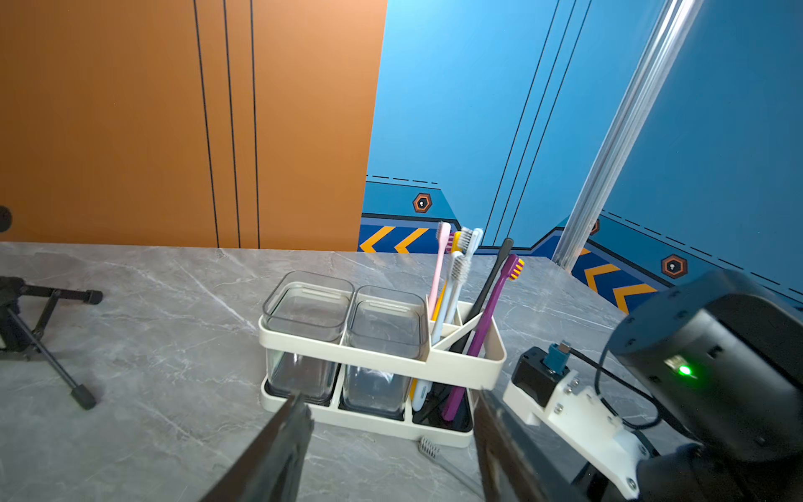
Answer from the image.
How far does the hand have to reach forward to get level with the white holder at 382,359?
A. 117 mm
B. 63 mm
A
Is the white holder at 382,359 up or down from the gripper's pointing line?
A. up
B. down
B
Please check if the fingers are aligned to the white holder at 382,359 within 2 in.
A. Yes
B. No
B
